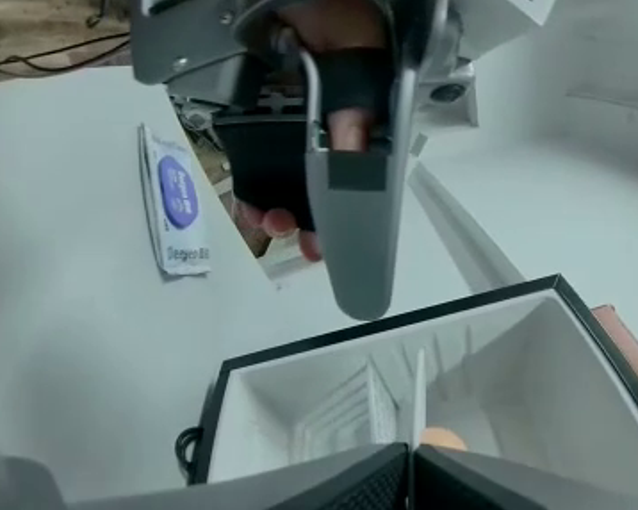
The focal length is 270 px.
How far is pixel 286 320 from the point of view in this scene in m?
0.688

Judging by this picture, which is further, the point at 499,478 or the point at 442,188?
the point at 442,188

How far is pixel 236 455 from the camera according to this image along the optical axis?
273 mm

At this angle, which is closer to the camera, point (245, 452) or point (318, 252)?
point (318, 252)

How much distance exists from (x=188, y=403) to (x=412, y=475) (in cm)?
34.3

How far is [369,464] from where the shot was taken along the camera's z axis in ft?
0.251

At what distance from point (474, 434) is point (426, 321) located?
8.90 inches

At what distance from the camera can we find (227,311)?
0.492 meters

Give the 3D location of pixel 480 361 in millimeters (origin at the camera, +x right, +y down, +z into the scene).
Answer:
(207, 137, 289)

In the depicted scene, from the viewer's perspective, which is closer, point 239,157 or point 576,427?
point 239,157

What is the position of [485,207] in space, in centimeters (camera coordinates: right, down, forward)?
(88.0, -30.0, 129.7)

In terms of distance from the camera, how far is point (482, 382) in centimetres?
31.8

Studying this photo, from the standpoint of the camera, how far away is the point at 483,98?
207.1cm

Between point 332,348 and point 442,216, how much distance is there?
1.548 metres

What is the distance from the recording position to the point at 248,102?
0.122 metres

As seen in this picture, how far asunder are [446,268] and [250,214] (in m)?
1.213

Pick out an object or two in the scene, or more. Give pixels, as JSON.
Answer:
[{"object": "egg", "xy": [444, 441]}, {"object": "plate", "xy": [416, 384]}]

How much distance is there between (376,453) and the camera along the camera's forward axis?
0.084 metres
